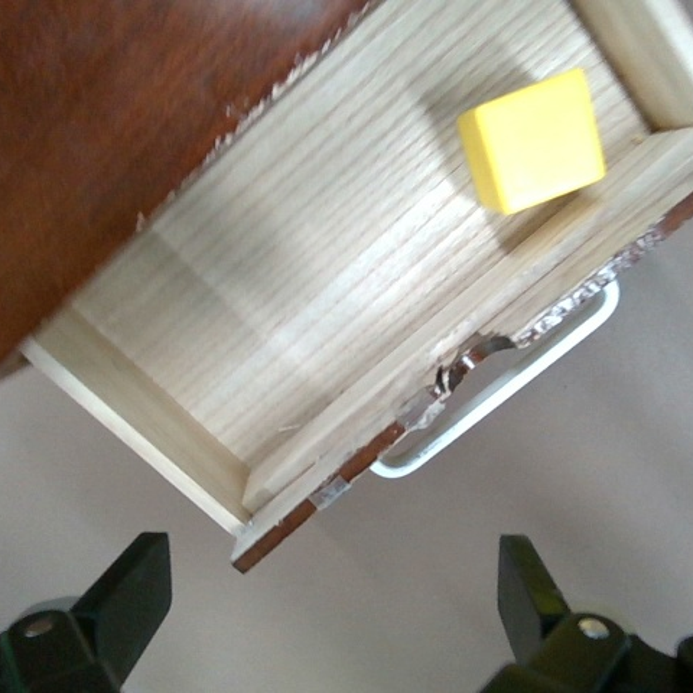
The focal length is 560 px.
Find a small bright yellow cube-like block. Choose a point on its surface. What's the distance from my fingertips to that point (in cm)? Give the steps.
Where the fingertips would meet: at (334, 564), depth: about 16.4 cm
Small bright yellow cube-like block: at (530, 140), depth: about 24.6 cm
Ahead = object depth - fingertip depth = 24.6 - 16.4 = 8.2 cm
Right of the fingertips: about 8.1 cm
Down from the fingertips: about -15.6 cm
Straight-line distance = sqrt(ahead^2 + right^2 + down^2) = sqrt(8.2^2 + 8.1^2 + (-15.6)^2) = 19.4 cm
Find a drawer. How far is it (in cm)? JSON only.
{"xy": [296, 314], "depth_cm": 31.8}
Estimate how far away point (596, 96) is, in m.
0.287
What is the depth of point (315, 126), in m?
0.287
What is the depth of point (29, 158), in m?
0.209
